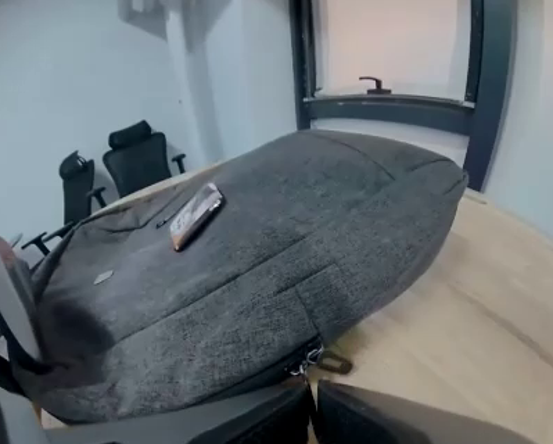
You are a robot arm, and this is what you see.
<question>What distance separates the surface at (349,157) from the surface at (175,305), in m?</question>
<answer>~0.176 m.</answer>
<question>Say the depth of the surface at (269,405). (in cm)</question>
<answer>~6.2 cm.</answer>
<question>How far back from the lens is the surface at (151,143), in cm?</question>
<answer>~161.3 cm.</answer>
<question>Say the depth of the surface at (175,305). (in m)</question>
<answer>~0.127 m.</answer>
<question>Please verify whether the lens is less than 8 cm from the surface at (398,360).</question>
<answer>No.</answer>
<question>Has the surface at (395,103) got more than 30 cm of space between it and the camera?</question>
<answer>Yes.</answer>
